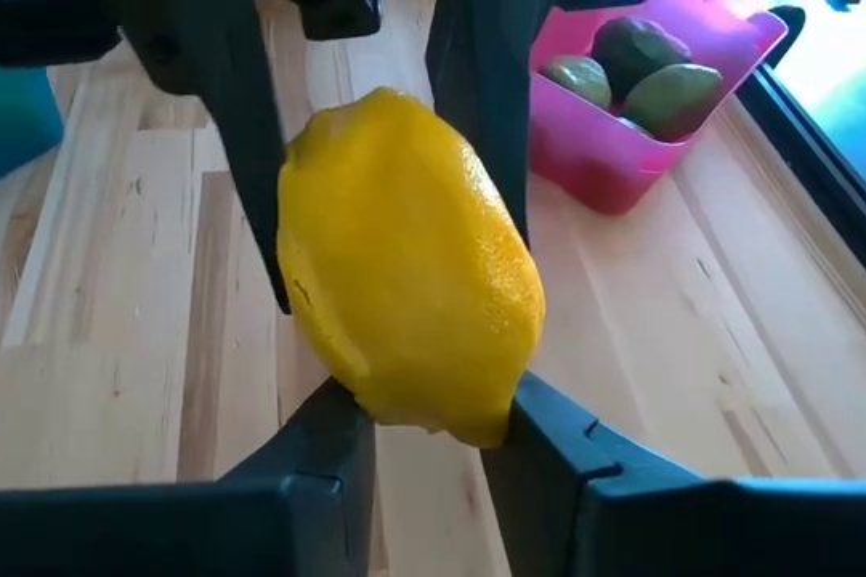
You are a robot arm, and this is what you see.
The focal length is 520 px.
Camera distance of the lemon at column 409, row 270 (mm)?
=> 78 mm
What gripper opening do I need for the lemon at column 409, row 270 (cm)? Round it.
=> 4 cm
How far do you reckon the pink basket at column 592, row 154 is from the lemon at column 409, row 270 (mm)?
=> 266 mm
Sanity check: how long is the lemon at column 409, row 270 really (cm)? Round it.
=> 7 cm
